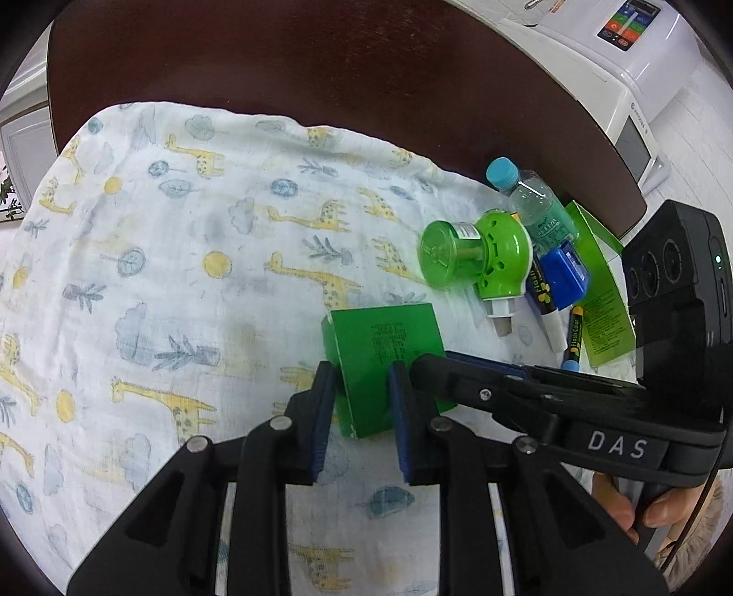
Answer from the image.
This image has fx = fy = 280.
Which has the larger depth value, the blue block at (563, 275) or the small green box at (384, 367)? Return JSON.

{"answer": "blue block"}

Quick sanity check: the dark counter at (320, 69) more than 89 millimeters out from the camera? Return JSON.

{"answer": true}

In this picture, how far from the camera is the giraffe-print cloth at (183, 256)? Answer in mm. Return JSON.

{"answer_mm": 130}

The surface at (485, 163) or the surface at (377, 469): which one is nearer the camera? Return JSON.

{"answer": "surface at (377, 469)"}

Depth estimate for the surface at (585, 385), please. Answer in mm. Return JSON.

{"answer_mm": 109}

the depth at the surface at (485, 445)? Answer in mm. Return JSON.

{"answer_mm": 68}

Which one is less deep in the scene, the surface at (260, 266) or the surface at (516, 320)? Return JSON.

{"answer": "surface at (260, 266)"}

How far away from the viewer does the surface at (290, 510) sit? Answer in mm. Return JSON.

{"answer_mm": 95}

